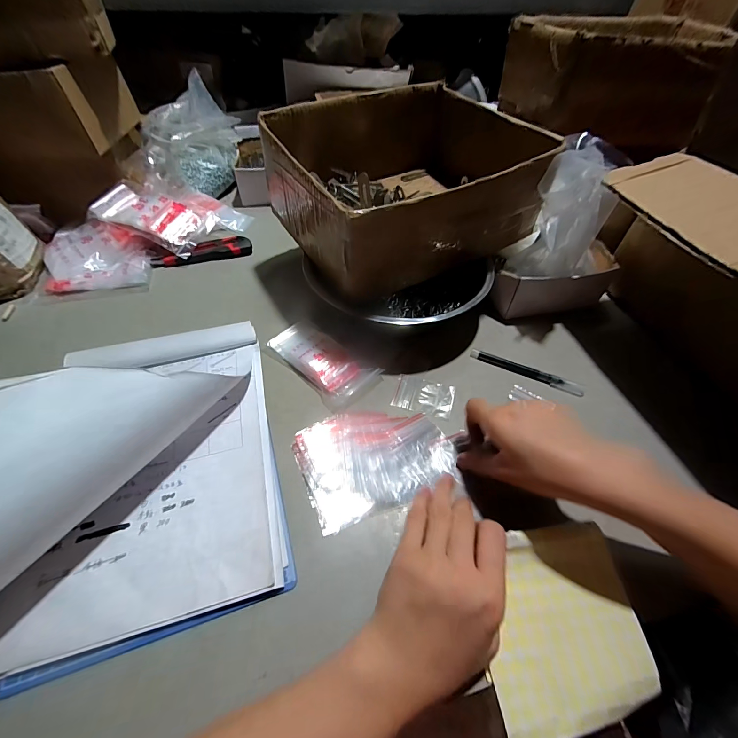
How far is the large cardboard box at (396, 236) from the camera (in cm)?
46.8
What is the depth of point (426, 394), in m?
0.41
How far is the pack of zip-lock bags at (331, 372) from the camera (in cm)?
43.5
